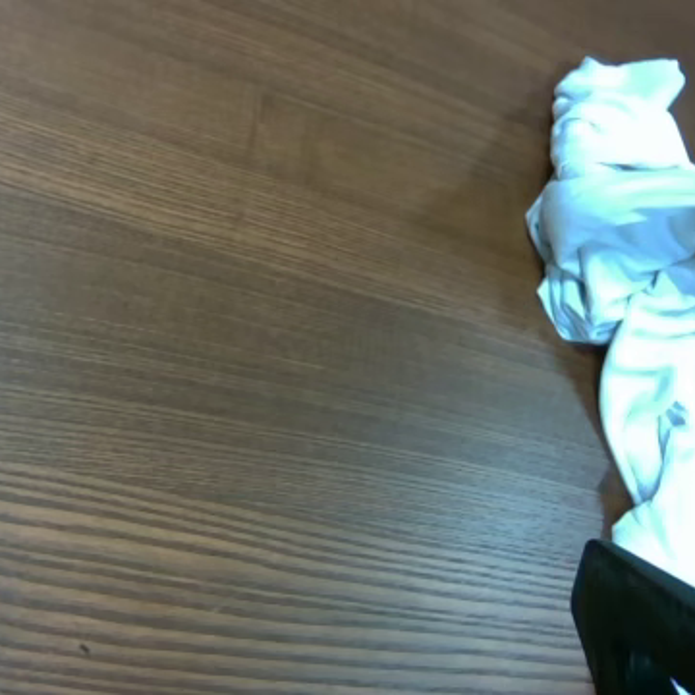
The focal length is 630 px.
- TCP lateral offset to the white garment near (682,278): 10 inches to the right.
- the white garment near (682,278) forward distance from tips along the tool axis: 12 inches.
